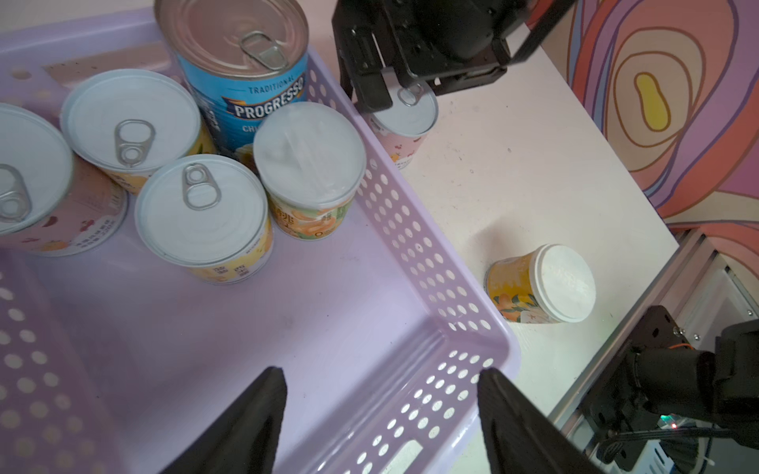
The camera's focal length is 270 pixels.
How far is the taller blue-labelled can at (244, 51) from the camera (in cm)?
17.2
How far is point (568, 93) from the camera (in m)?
0.444
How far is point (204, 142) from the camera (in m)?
0.198
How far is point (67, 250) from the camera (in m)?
0.186
